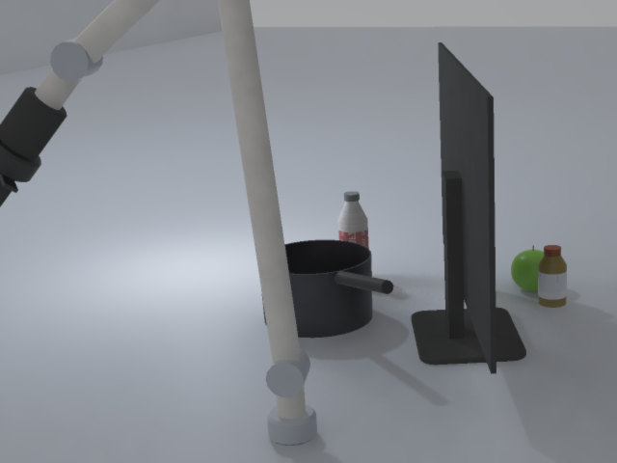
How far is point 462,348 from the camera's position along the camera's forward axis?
1702mm

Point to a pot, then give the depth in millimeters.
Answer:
(332,291), 1788 millimeters

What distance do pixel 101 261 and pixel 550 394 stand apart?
111.5 centimetres

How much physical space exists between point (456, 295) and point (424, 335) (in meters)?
0.093

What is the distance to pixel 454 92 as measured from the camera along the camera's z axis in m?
1.715

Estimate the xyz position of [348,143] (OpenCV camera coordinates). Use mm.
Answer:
(127, -279, 3359)

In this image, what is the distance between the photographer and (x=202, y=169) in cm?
312.4

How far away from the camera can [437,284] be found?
2.035 meters

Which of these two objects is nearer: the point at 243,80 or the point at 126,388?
the point at 243,80

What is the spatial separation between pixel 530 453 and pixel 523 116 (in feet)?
7.808

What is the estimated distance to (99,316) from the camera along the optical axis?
1.973m

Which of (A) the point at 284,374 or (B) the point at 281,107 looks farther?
(B) the point at 281,107

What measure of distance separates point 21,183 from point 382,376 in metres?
1.764

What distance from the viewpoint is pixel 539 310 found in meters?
1.872

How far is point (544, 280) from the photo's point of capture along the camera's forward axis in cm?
187.3

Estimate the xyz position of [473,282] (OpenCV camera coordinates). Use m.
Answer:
(0.248, 0.076, 1.593)

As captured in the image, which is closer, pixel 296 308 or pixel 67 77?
pixel 67 77

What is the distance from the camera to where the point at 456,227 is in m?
1.691
